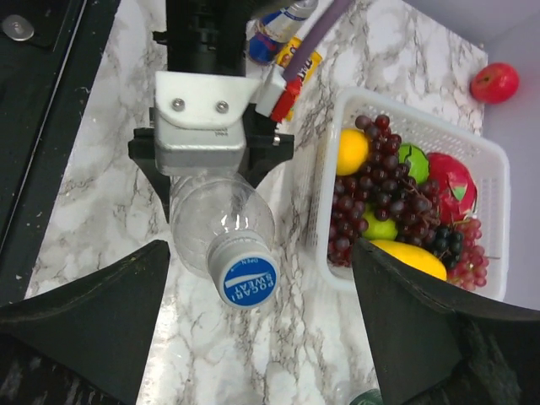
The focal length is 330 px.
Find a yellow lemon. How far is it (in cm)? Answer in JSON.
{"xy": [353, 143], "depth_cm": 46.5}
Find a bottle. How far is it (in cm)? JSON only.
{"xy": [222, 221], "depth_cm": 17.7}
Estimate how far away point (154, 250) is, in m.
0.133
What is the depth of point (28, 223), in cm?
36.9
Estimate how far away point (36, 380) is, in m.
0.067
